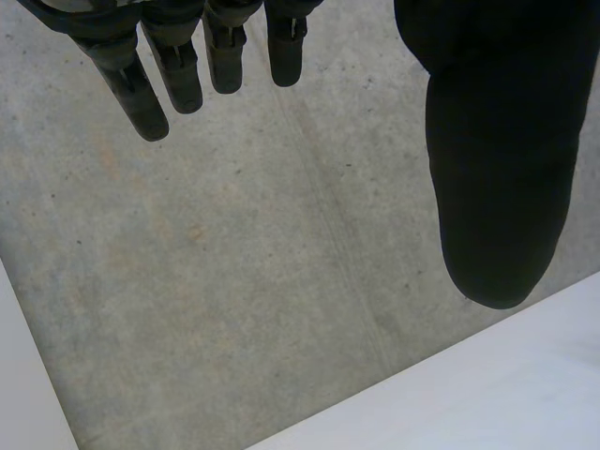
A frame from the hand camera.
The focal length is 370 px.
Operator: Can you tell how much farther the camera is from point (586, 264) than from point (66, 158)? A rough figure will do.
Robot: roughly 176 mm
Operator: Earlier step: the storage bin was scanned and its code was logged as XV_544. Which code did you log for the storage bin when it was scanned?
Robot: The storage bin's code was logged as XV_544.
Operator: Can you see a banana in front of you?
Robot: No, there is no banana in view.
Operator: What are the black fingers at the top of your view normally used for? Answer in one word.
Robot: Grasping
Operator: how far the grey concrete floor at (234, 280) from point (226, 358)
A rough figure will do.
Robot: roughly 146 mm
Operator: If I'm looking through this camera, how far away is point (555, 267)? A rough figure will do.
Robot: roughly 814 mm
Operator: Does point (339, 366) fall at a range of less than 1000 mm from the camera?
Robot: yes
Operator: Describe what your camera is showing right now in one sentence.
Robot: Black robotic fingers hang over a bare grey concrete floor, with plain white surfaces at the lower left and lower right.
